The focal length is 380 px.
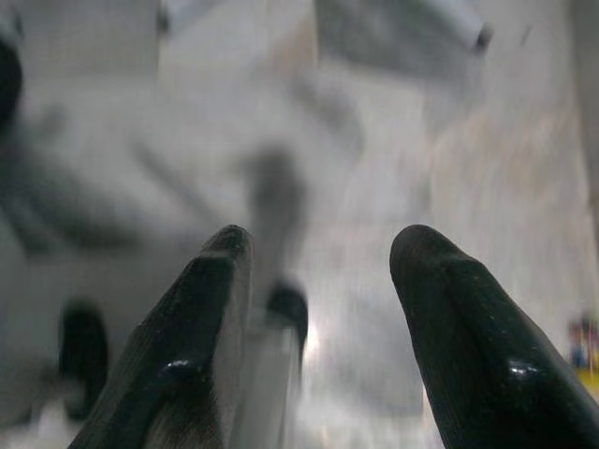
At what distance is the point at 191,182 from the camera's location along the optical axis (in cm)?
64.6

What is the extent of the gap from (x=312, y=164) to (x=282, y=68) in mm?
179

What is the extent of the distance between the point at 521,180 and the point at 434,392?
26.96 inches

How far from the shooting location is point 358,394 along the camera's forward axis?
23.99 inches

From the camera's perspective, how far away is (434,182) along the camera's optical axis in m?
0.649

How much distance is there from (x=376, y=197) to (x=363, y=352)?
25.5 centimetres

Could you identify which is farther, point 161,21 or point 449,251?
point 161,21

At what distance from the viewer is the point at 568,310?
628 millimetres

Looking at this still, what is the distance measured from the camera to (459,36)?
67.7 cm

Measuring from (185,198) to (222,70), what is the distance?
0.236 m

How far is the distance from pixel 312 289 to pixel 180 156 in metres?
0.319

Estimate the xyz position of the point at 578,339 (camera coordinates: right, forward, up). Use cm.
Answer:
(45.8, 62.2, -19.5)

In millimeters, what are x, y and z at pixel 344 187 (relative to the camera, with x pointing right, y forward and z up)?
(77, 644, 55)

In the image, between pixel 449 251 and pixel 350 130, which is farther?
pixel 350 130

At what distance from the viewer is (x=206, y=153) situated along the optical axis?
0.651m

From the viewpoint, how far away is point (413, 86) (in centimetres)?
66.5

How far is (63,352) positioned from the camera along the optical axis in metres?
0.609

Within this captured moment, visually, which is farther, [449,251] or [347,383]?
[347,383]

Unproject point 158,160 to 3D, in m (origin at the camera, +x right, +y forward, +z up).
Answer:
(-0.243, 0.654, 0.103)

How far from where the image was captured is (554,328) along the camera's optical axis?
0.626 metres

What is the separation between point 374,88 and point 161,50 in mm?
385
